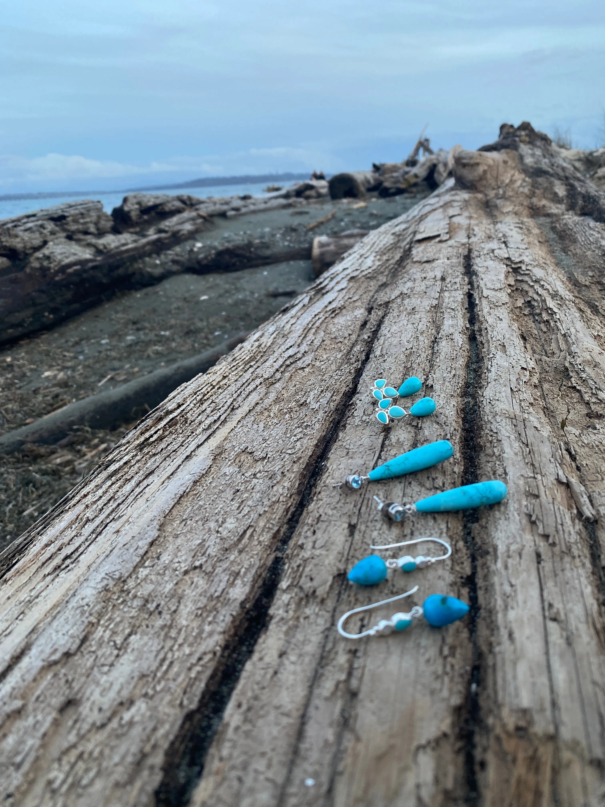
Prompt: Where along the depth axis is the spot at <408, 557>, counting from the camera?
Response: That's 0.199 meters.

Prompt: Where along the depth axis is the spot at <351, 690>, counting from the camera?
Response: That's 0.172 meters.

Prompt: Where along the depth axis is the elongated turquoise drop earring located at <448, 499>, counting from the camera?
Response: That's 0.217 meters.

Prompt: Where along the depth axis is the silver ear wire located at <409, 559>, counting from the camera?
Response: That's 0.199 meters.

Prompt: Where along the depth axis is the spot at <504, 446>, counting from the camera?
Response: That's 0.245 meters.

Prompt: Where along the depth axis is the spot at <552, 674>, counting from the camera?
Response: That's 0.168 meters.

